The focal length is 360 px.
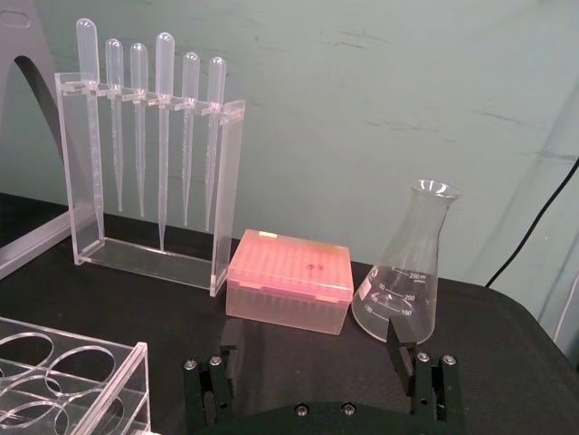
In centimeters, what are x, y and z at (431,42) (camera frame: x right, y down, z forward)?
(24.7, -30.7, 61.6)

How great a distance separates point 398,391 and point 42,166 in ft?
2.787

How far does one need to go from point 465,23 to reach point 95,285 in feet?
2.228

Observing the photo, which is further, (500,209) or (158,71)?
(500,209)

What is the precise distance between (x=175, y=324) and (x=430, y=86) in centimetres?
59.2

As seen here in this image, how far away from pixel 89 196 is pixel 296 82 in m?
0.433

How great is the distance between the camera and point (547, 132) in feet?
2.185

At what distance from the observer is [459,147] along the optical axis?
0.693 m

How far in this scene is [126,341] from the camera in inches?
11.60

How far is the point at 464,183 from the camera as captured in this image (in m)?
0.723

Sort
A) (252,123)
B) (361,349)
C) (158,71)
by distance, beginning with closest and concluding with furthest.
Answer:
(158,71) < (361,349) < (252,123)

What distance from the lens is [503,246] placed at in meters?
0.779

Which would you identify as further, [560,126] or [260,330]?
[560,126]

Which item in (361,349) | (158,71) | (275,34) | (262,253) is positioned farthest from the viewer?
(275,34)

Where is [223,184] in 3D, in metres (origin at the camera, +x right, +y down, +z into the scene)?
(-0.057, -0.030, 0.314)

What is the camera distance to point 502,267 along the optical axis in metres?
0.761

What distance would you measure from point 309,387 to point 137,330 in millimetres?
155

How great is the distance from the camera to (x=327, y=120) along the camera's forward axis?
68.8 centimetres

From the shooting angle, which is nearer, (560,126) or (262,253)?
(262,253)

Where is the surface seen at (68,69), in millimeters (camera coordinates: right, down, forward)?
(-431, -290, 688)

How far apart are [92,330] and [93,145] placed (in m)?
0.168

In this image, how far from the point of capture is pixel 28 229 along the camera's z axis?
421mm

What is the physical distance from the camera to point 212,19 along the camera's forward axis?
62.7 cm
